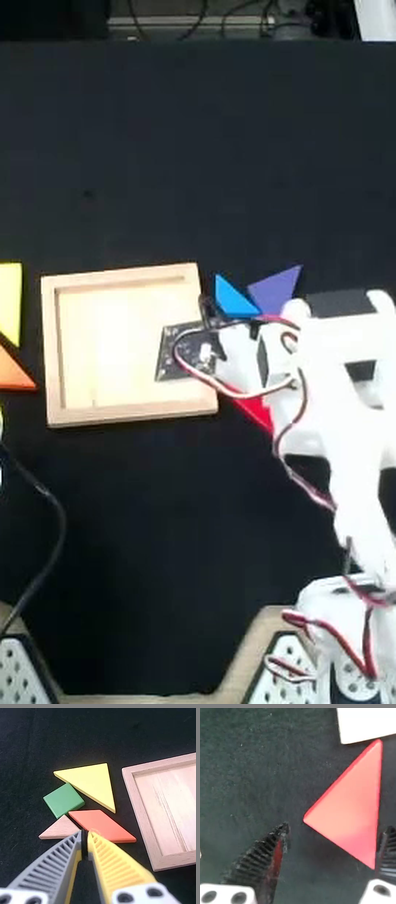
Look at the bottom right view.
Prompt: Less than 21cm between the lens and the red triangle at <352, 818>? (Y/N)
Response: Y

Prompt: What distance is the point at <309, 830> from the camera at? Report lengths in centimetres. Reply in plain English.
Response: Depth: 14.6cm.

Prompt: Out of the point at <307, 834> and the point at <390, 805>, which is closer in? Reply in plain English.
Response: It looks like the point at <390, 805> is nearer.

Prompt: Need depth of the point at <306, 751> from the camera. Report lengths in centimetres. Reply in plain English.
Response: It's roughly 11.7cm from the lens.

